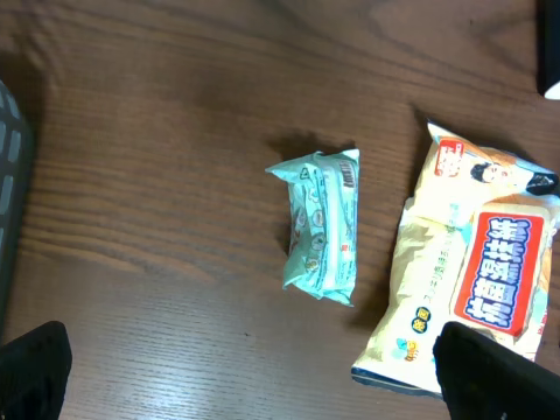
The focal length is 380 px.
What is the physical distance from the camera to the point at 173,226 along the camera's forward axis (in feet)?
1.011

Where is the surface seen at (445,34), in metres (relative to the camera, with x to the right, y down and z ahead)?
(0.148, -0.158, 0.353)

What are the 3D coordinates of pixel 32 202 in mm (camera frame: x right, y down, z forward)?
(-203, -6, 293)

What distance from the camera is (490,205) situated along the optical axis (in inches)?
11.55

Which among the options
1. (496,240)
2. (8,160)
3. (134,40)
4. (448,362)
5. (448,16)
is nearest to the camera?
(448,362)

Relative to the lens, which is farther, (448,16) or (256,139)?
(448,16)

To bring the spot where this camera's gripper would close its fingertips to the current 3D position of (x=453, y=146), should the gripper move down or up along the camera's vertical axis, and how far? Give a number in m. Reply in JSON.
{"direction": "up", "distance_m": 0.081}

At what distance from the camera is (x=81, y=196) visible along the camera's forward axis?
299 millimetres

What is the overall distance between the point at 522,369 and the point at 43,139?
341 mm

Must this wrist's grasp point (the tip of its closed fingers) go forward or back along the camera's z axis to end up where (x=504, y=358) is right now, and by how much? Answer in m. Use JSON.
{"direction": "back", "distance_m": 0.019}

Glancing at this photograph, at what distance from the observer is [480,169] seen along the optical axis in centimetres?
29.2

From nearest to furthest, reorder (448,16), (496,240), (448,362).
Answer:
(448,362), (496,240), (448,16)

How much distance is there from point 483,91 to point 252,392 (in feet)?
1.087

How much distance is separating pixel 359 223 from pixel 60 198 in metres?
0.251

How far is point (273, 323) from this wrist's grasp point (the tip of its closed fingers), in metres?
0.228

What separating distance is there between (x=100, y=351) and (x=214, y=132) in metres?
0.203

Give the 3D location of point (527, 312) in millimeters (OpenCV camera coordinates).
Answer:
(169, 70, 272)

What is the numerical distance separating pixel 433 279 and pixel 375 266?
0.051 meters

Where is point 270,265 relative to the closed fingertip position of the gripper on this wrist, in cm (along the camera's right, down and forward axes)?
(0.0, 1.2, 22.3)

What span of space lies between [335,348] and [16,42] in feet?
1.218

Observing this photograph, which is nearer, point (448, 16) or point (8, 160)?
point (8, 160)

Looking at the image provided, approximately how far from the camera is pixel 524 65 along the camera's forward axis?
0.361 metres

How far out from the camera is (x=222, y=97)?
12.63 inches

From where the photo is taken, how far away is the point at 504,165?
0.289 meters

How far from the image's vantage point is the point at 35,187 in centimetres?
29.4

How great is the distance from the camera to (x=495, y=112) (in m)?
0.354

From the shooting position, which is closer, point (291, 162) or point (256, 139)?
point (291, 162)
